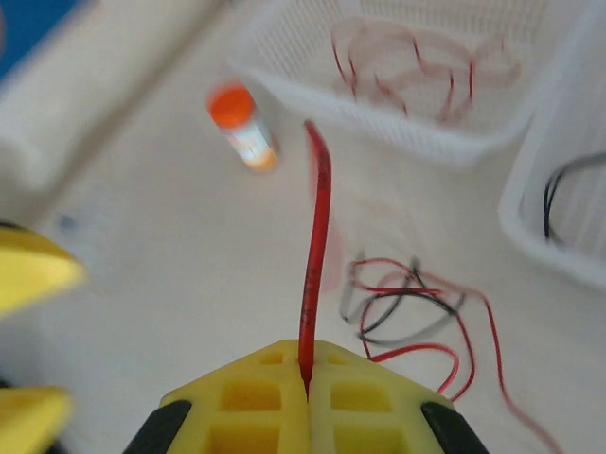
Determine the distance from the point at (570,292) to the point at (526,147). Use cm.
Approx. 14.7 centimetres.
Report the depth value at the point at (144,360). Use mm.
Approx. 429 millimetres.
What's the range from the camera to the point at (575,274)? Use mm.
Approx. 259 millimetres.
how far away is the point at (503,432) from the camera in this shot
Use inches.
Approx. 12.3 inches.
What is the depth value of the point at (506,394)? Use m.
Approx. 0.322 metres.
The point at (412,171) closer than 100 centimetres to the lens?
Yes.
